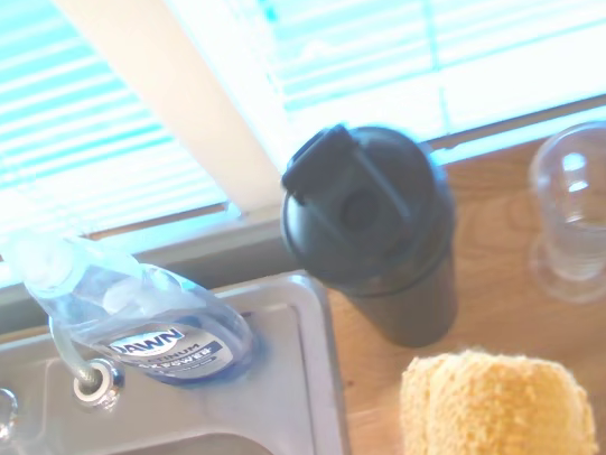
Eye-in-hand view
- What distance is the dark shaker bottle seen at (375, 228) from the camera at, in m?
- ~0.342 m
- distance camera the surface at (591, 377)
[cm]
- ~49.5 cm
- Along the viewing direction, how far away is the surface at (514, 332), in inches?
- ~20.6 in
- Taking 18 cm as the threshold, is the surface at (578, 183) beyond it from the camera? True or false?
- True
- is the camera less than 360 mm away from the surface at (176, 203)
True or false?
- False
